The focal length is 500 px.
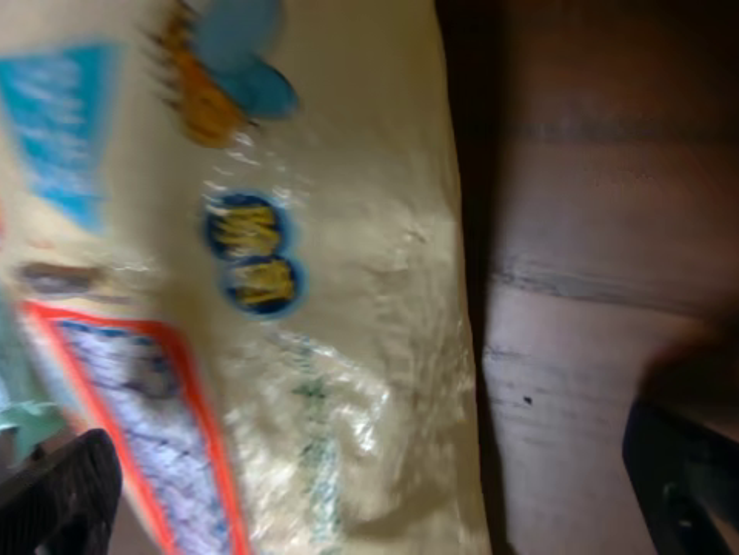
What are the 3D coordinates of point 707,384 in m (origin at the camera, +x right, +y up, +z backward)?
(0.062, -0.020, -0.093)

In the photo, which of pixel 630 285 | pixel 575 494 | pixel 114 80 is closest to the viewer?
pixel 114 80

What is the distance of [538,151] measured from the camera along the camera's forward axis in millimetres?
86

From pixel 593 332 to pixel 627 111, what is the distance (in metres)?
0.041

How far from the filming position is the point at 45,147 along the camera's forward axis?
7.6 cm

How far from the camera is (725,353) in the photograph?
89mm

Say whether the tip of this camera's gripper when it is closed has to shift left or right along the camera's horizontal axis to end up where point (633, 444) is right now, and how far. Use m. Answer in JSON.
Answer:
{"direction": "right", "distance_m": 0.052}

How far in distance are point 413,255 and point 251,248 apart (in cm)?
2.7

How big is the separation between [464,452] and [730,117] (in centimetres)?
7.7

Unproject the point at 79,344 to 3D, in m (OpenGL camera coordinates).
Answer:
(-0.058, -0.013, -0.097)

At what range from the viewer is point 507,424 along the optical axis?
0.115m

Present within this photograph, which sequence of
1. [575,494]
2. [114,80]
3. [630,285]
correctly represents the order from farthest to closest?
[575,494] → [630,285] → [114,80]

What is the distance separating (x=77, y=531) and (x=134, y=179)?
60 millimetres

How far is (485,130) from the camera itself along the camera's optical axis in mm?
87

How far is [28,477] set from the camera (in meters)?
0.072

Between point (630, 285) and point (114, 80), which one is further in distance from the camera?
point (630, 285)

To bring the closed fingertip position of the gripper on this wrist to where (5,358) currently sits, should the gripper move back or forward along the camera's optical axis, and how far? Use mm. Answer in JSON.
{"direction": "forward", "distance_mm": 46}

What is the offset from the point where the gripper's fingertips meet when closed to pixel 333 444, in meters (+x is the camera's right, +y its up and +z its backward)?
(-0.004, 0.001, -0.004)

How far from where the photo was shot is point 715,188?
0.078 m

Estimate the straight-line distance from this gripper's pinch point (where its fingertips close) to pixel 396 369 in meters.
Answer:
0.019

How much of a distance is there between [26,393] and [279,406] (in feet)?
0.332

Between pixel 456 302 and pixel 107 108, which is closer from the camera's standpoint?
pixel 107 108

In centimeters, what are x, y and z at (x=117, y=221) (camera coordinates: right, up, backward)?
(-4.1, 0.9, -7.9)

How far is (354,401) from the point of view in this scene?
0.095 metres

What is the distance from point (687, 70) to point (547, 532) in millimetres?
108

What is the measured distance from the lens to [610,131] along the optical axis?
0.080 m
